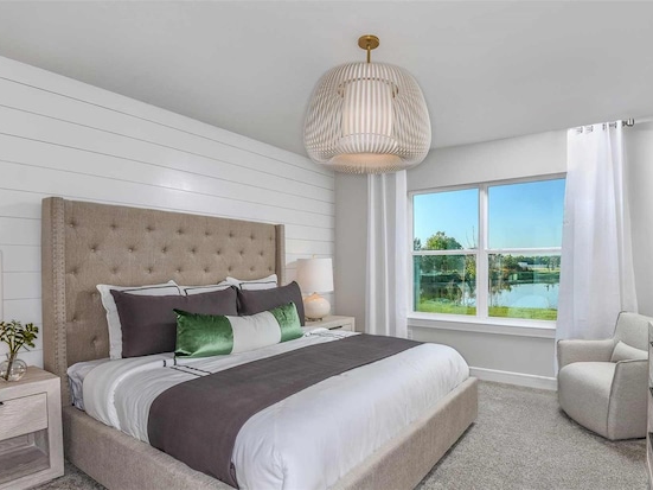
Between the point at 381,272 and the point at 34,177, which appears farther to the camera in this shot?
the point at 381,272

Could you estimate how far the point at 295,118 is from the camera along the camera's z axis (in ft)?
11.2

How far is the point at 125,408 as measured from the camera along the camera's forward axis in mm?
1990

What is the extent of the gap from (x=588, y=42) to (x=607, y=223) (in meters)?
1.79

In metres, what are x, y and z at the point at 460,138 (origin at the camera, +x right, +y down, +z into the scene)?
(1.29, -1.03, 4.00)

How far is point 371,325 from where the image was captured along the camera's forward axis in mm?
4554

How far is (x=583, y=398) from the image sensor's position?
2.90 m

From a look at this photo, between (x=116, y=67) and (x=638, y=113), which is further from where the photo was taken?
(x=638, y=113)

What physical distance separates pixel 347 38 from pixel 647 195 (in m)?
2.90

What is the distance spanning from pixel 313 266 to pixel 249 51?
2.16m

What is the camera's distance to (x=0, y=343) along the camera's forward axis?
2326 mm

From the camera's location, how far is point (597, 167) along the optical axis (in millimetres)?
3548

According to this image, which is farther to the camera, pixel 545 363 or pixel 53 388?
pixel 545 363

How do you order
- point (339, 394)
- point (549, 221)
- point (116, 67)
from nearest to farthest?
1. point (339, 394)
2. point (116, 67)
3. point (549, 221)

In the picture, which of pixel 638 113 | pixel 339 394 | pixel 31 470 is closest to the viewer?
pixel 339 394

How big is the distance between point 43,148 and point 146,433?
184 centimetres

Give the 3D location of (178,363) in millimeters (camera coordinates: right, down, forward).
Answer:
(-822, 658, 2283)

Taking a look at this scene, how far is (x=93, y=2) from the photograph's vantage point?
191 centimetres

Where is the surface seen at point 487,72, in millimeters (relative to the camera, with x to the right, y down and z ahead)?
(1025, -1092, 2633)

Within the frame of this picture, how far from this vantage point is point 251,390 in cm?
179

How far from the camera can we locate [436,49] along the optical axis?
7.65 feet

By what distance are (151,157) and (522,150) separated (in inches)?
131

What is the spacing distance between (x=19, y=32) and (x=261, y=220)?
2.31 metres
